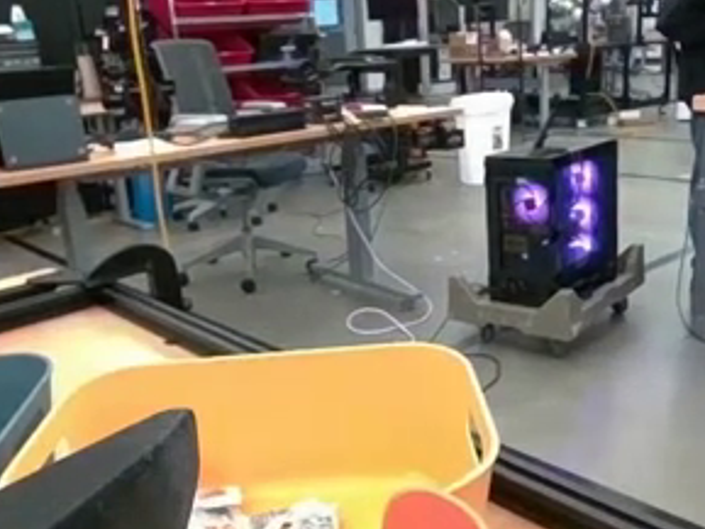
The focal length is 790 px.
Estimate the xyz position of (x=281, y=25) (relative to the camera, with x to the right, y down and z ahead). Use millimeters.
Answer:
(-310, -1060, 3571)

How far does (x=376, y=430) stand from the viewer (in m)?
0.441

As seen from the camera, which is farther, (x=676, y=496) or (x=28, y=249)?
(x=28, y=249)

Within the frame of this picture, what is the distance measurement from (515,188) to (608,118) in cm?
235.3

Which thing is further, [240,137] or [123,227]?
[123,227]

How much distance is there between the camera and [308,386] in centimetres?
43.6

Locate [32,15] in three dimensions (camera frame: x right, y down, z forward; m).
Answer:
(-1.419, -1.105, 3.618)

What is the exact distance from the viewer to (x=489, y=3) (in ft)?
13.128

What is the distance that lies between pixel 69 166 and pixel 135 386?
1.735m

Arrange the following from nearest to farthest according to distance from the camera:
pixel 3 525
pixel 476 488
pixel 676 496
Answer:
pixel 3 525 → pixel 476 488 → pixel 676 496

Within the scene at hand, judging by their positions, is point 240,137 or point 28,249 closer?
point 240,137

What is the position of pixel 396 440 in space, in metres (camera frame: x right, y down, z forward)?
(0.025, 0.099, 0.441)

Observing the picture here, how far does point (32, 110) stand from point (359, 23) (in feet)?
8.792

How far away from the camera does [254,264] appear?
3.406 meters

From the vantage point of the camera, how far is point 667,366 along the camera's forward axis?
2110mm

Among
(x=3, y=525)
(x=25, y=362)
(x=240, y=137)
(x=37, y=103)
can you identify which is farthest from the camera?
(x=240, y=137)

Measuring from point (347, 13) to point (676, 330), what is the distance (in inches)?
108.90

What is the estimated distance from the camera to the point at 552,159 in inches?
85.56

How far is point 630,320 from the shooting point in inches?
96.49

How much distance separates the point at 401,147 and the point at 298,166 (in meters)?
0.668

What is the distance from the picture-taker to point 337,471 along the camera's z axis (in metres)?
0.446

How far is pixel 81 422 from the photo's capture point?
0.405 m

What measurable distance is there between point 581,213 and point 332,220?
1773mm
